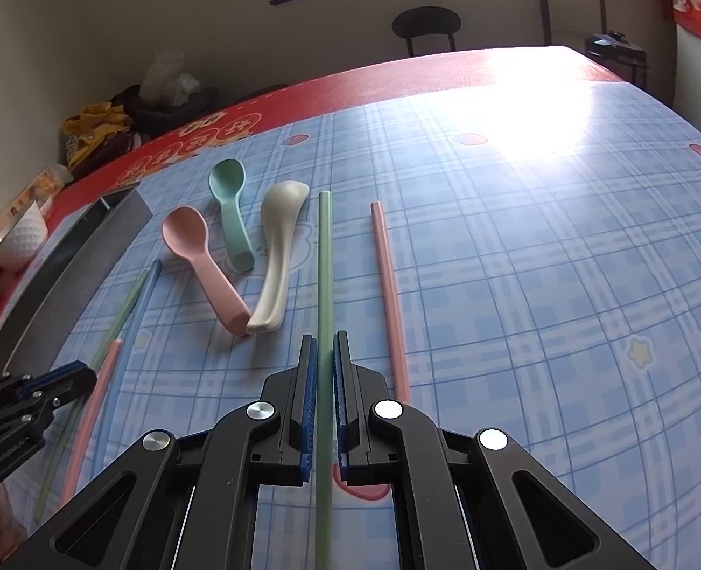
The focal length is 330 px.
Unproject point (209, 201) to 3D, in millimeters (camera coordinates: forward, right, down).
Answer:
(285, -131, -77)

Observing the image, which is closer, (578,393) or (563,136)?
(578,393)

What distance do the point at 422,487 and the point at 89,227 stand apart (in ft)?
1.345

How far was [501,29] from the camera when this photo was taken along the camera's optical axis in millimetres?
897

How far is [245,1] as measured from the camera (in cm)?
82.9

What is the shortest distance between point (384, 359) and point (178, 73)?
47.44 inches

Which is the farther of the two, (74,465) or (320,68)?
(320,68)

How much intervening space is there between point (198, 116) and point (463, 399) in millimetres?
1178

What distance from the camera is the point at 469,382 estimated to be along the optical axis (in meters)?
0.129

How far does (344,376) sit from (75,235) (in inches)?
14.34

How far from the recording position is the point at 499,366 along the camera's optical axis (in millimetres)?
129

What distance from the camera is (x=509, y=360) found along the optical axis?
0.129 metres

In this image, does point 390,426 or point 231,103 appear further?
point 231,103

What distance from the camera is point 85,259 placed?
22.9 centimetres

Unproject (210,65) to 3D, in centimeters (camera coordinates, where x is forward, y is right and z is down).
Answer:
(100.0, -52.6, -84.5)

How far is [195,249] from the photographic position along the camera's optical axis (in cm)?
21.9

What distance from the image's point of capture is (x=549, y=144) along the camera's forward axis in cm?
22.0

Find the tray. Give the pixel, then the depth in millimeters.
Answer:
(76, 276), 221 millimeters
